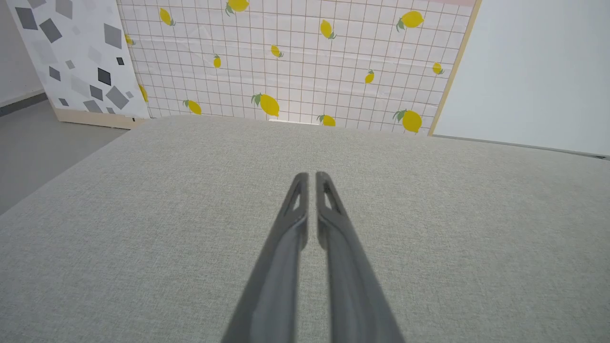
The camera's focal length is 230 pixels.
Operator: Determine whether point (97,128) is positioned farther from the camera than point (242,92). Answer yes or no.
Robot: yes
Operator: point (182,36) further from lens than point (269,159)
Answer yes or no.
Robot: yes
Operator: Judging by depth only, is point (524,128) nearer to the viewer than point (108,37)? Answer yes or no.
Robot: no
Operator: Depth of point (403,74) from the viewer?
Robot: roughly 84.1 centimetres
